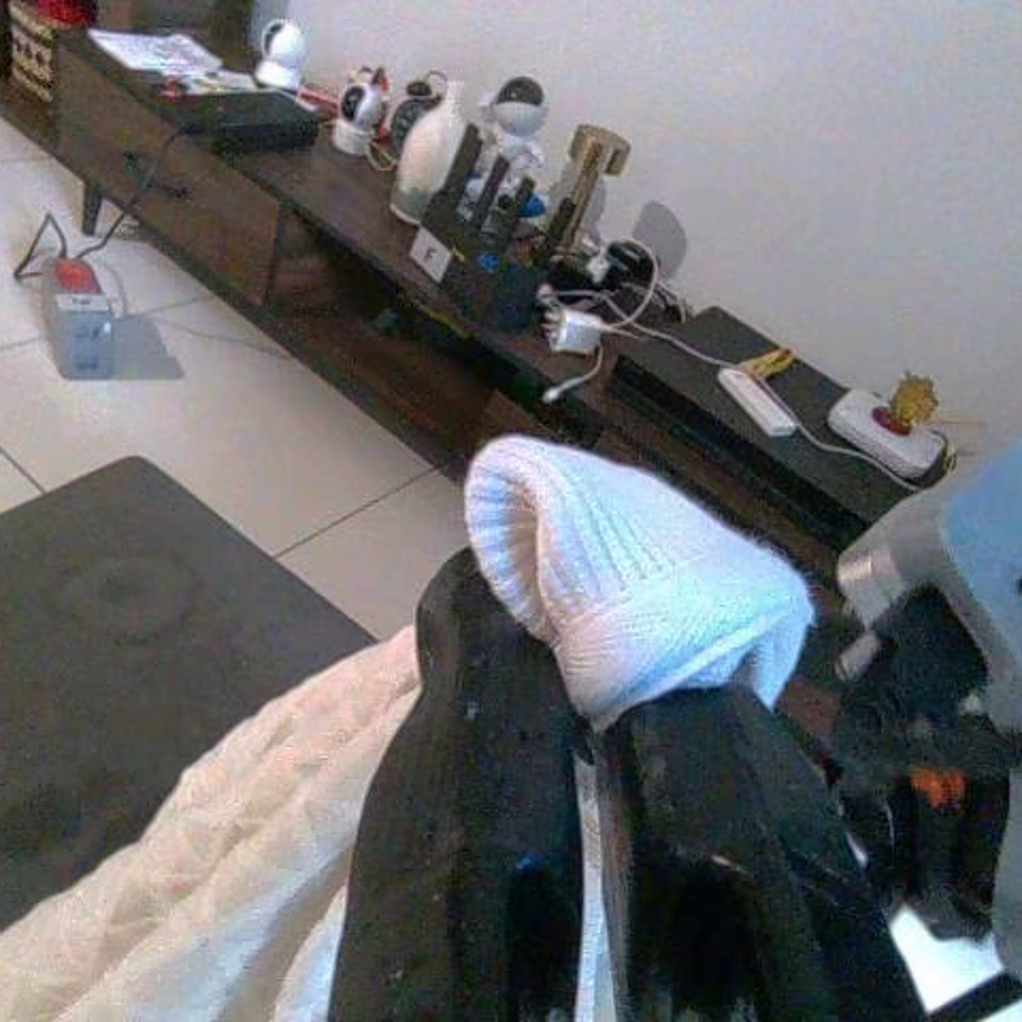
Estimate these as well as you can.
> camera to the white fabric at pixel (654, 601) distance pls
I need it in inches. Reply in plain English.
Seen from the camera, the white fabric at pixel (654, 601) lies at a depth of 2.8 inches.
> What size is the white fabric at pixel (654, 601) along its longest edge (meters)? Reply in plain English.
Lengthwise, the white fabric at pixel (654, 601) comes in at around 0.034 meters.
